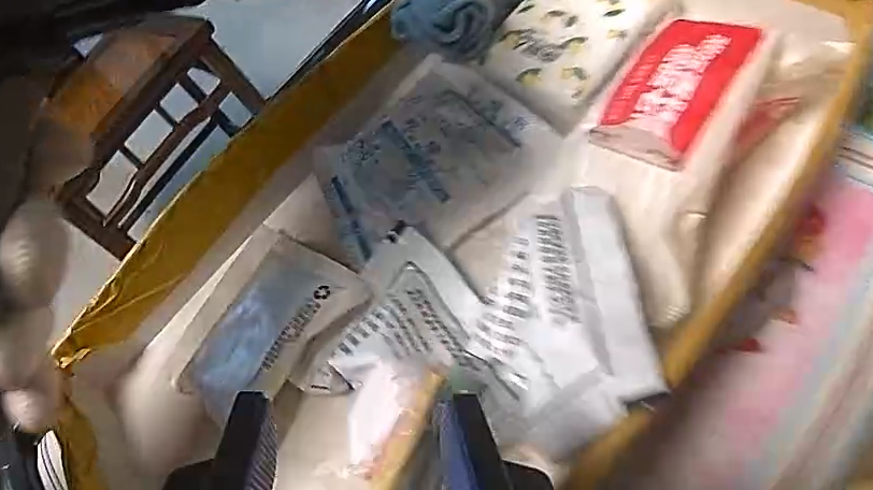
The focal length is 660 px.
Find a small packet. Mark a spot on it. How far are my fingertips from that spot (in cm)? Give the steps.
Where the fingertips would meet: pixel (362, 424), depth ~ 12.9 cm
Small packet: pixel (277, 296), depth ~ 23.5 cm
Ahead = object depth - fingertip depth = 23.5 - 12.9 = 10.6 cm
Right of the fingertips ~ -2.9 cm
Down from the fingertips ~ -1.7 cm
Distance = sqrt(ahead**2 + right**2 + down**2) = sqrt(10.6**2 + (-2.9)**2 + (-1.7)**2) = 11.1 cm
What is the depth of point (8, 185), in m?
0.14
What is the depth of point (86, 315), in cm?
25.5
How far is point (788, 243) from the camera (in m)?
0.17
